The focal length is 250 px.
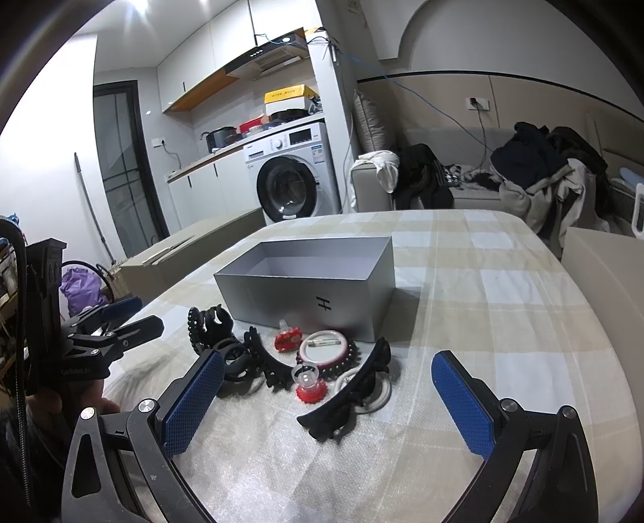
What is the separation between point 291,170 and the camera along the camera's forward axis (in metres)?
1.418

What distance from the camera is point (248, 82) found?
167.4cm

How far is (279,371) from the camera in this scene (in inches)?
7.47

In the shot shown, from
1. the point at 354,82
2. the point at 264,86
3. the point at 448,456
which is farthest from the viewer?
the point at 264,86

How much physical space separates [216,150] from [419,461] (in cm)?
212.9

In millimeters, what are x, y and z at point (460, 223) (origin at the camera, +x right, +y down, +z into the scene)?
(261, -111, 438)

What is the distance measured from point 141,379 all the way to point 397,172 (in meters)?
1.212

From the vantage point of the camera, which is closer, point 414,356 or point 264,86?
point 414,356

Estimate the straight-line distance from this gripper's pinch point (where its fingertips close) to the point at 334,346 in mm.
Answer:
78

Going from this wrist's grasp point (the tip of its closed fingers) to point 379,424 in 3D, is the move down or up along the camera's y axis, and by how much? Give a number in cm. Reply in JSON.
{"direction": "down", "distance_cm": 5.9}

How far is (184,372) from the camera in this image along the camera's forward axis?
0.215 meters

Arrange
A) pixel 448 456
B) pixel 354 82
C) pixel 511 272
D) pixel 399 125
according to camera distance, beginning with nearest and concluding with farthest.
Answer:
pixel 448 456 < pixel 511 272 < pixel 354 82 < pixel 399 125

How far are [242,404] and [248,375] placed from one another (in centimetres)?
2.9

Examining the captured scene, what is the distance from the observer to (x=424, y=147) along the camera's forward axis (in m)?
1.207

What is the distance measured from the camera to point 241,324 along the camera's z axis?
27.9cm

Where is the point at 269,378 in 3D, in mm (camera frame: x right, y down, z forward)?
(-48, 80, 186)

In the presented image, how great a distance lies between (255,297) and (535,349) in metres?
0.274

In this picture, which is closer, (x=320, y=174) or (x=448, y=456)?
(x=448, y=456)

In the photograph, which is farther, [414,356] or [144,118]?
[144,118]

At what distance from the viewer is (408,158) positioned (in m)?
1.194

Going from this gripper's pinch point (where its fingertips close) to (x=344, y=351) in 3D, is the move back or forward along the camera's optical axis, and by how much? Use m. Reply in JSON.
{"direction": "forward", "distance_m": 0.068}

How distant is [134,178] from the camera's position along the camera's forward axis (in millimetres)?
1646

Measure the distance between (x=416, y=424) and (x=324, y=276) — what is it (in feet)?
0.716

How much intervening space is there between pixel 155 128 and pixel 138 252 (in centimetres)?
125.6

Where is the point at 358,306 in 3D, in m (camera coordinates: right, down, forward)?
(0.024, 0.022, 0.200)

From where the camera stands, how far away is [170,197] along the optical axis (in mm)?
2025

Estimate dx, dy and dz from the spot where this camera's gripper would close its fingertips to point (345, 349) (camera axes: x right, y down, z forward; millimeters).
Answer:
(12, 21, 69)
